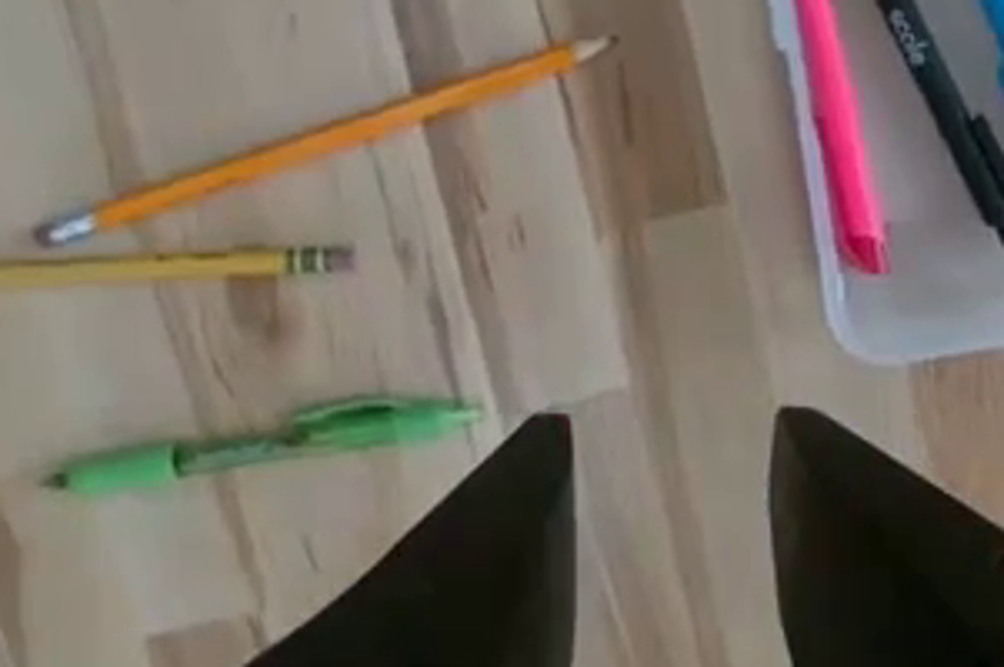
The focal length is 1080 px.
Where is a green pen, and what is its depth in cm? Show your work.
Location: (265, 445)
Endpoints: (46, 475), (475, 407)
Size in pixels = sqrt((475 - 46)^2 + (475 - 407)^2) = 434 px
Real size: about 14.0 cm
Distance = focal length * real size / size in pixels = 1080 * 14.0 / 434 = 34.8 cm
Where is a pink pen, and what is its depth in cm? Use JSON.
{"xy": [825, 65], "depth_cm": 33.2}
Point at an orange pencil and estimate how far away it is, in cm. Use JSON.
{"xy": [328, 135], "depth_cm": 33.4}
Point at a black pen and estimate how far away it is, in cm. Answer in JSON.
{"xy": [905, 18], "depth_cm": 32.5}
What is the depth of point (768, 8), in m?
0.336
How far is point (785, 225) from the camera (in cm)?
34.4
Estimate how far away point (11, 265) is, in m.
0.338
